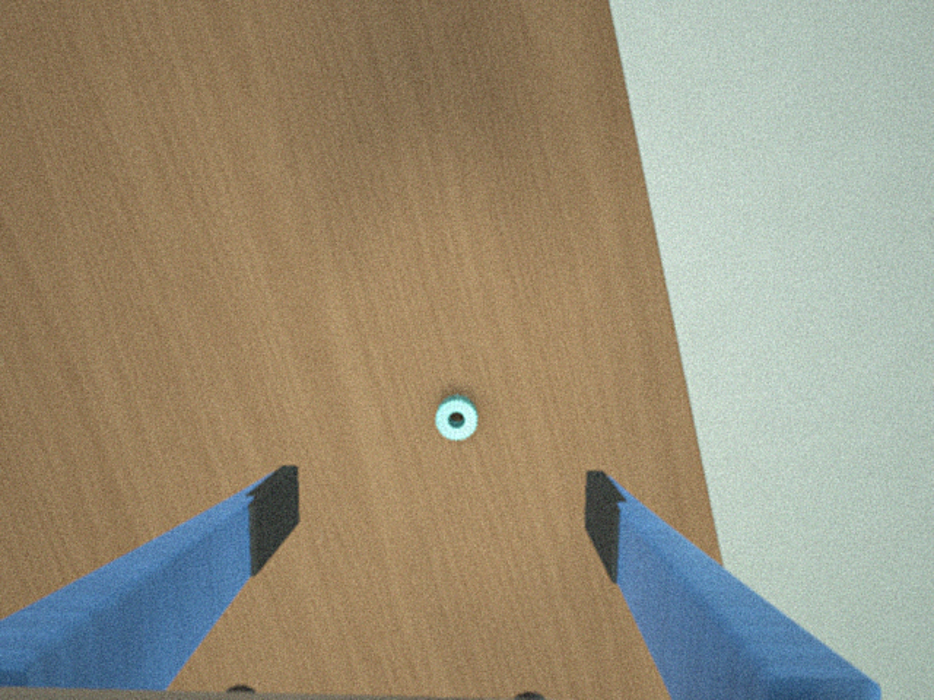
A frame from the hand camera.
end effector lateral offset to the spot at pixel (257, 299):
14.0 cm to the left
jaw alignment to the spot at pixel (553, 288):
6.4 cm to the right, 7.4 cm up
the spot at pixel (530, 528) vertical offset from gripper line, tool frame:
10.0 cm down
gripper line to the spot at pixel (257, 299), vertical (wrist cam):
6.7 cm up
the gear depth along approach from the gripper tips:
16.8 cm
